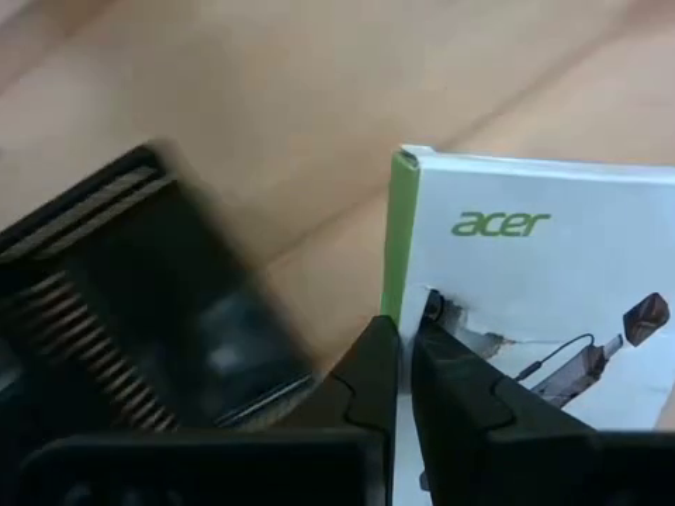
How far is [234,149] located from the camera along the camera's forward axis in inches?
10.45

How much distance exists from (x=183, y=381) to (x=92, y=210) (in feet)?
0.367

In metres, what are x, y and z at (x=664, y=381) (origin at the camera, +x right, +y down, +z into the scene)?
(0.087, 0.034, 0.116)

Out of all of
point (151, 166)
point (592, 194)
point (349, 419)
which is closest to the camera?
point (349, 419)

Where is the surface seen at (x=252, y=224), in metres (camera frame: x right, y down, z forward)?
(-0.050, -0.017, 0.274)

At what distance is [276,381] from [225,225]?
0.100m

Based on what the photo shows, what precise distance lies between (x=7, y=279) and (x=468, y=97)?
0.906 feet

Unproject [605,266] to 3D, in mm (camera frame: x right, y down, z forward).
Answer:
(61, 3, 100)

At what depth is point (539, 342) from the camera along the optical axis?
107mm

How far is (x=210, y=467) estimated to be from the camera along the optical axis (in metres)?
0.035

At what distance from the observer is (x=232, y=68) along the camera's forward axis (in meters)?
0.256

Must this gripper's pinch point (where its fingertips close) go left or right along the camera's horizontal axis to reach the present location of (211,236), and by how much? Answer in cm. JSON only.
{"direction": "left", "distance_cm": 8.9}

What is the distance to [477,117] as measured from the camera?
0.266 m

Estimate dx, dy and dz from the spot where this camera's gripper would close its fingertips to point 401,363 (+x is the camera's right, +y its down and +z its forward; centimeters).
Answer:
(-0.3, 0.2, -1.7)

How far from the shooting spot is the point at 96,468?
36 mm

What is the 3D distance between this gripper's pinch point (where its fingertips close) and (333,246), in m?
0.173

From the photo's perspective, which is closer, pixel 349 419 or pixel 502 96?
pixel 349 419

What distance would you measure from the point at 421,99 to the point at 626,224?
18.8 centimetres

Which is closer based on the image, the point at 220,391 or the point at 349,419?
the point at 349,419

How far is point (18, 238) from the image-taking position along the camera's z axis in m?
0.238

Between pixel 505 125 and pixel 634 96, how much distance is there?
8.2 centimetres

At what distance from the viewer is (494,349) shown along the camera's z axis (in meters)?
0.106

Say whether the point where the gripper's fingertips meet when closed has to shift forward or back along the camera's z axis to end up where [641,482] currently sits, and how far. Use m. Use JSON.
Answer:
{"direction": "back", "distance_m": 0.075}

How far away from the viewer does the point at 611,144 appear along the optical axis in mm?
271

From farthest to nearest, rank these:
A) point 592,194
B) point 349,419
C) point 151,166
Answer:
point 151,166
point 592,194
point 349,419

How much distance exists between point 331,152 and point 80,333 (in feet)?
0.583
